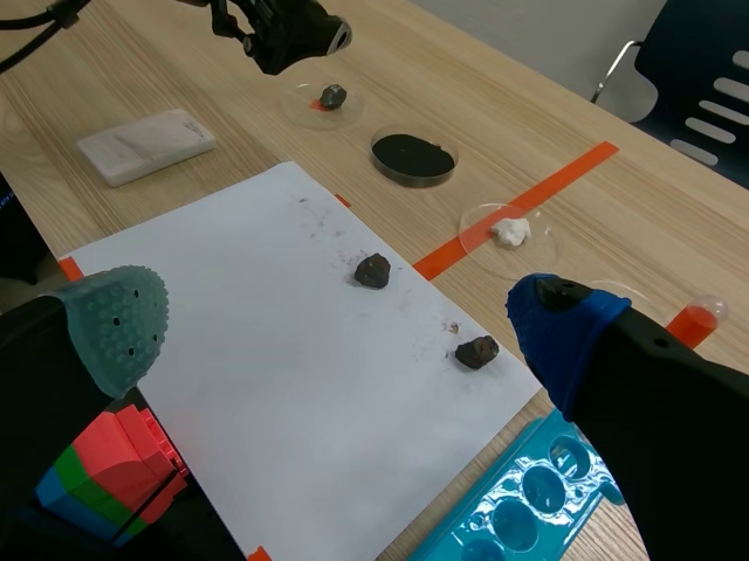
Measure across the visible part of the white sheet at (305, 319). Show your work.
Actual size ≈ 21.4 cm
Edges: (179, 450), (382, 241)
Apparent size = √((382 − 179)² + (450 − 241)²) = 291 px
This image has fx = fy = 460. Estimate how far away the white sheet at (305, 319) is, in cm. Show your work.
Distance from the camera = focal length × actual size / apparent size = 460 × 21.4 / 291 = 33.8 cm
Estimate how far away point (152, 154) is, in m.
0.40
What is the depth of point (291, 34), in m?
0.32
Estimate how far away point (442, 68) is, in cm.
59.3
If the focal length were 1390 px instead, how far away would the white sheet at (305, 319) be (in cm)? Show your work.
Distance from the camera = focal length × actual size / apparent size = 1390 × 21.4 / 291 = 102.2 cm
